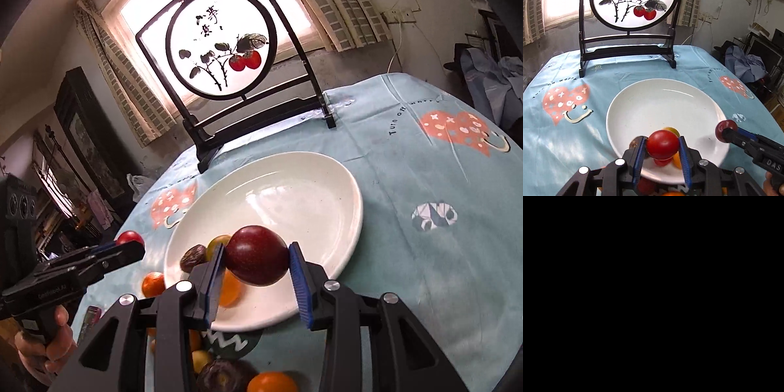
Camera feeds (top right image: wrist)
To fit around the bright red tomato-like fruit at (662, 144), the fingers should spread 3.1 cm.
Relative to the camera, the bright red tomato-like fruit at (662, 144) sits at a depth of 10.6 cm.
